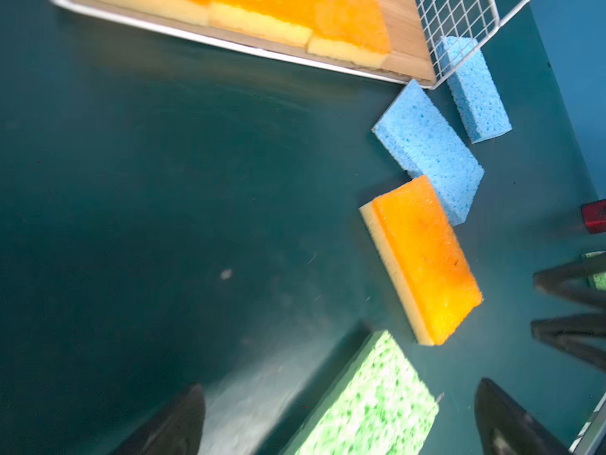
Input: If they were exactly equal in size, which would fill more of the frame: the blue sponge at pixel <412, 129> or the green sponge at pixel <373, 416>?
Output: the green sponge
Input: If the camera panned left, would the orange sponge at pixel <425, 263>'s distance from the centre of the view grow?
Output: yes
Input: Would you need to subtract from the blue sponge at pixel <412, 129>'s x-coordinate to reach the centre's x?
Output: yes
Input: Panning which way, left or right, would bring the blue sponge at pixel <412, 129> through the centre of the view before it exits?
Output: right
Input: Which of the blue sponge at pixel <412, 129> or the green sponge at pixel <373, 416> could the wrist camera touch with a shorter straight move?
Output: the green sponge
